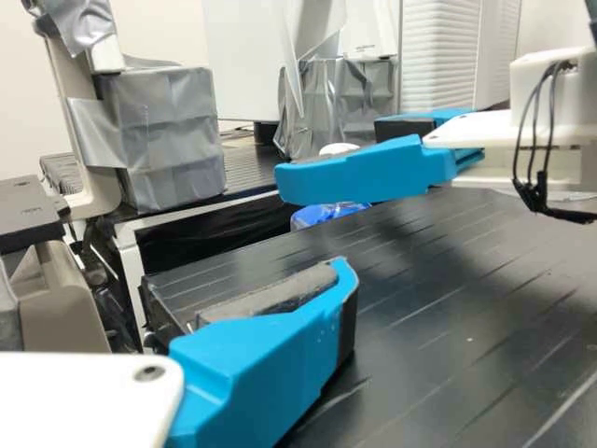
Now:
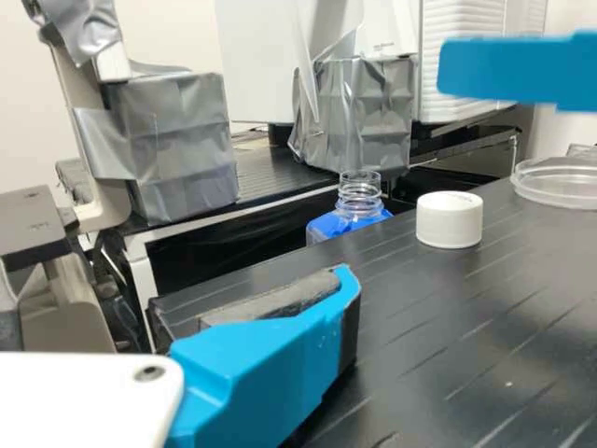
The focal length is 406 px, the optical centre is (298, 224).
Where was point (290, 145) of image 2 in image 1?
[275, 141]
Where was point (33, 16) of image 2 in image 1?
[28, 8]
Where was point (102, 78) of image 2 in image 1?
[96, 69]
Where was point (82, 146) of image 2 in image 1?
[74, 134]
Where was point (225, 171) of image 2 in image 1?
[213, 162]
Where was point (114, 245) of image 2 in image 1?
[104, 233]
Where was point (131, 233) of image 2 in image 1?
[121, 221]
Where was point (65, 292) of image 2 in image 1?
[57, 276]
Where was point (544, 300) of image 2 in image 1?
[506, 274]
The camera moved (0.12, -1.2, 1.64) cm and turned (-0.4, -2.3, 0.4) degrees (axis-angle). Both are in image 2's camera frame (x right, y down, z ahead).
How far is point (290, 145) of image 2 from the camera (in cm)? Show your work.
Match in image 1: (275, 141)
Lens distortion: small
Corrected for the turn = (275, 141) rotated by (0.4, 2.3, -0.4) degrees = (291, 138)
Disparity in y = 138 - 145 = -7 px, too small to triangulate
Depth: about 54.1 cm
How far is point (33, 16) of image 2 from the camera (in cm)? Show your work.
Match in image 1: (28, 8)
Lens distortion: small
Corrected for the turn = (28, 8) rotated by (0.4, 2.3, -0.4) degrees = (49, 12)
Disparity in x = 49 - 33 = 16 px
Pixels from centre = 49 - 298 = -249 px
Depth = (focal length * move right - pixels from centre * move ahead) / disparity = (406 * 0.12 - (-249) * 1.64) / 16 = (48.72 - (-408.36)) / 16 = 457.08 / 16 = 28.6 cm
